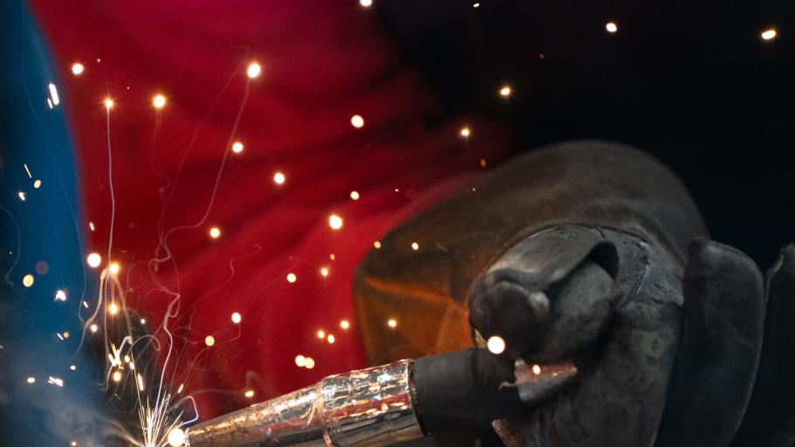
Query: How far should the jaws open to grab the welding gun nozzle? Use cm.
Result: About 2.9cm.
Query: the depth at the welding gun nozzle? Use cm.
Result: About 55.0cm.
